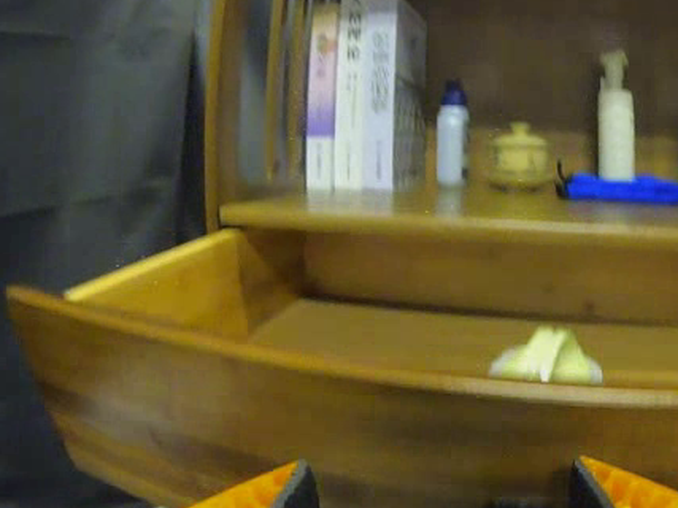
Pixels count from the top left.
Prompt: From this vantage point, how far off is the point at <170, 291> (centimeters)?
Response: 35.2 centimeters

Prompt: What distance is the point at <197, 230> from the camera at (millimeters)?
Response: 1107 millimeters

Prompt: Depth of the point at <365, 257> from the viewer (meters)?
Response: 0.497 meters

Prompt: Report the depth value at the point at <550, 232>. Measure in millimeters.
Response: 334 millimeters

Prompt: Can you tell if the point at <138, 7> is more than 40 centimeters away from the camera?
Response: yes

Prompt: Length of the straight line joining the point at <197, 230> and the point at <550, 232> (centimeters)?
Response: 89.8 centimeters

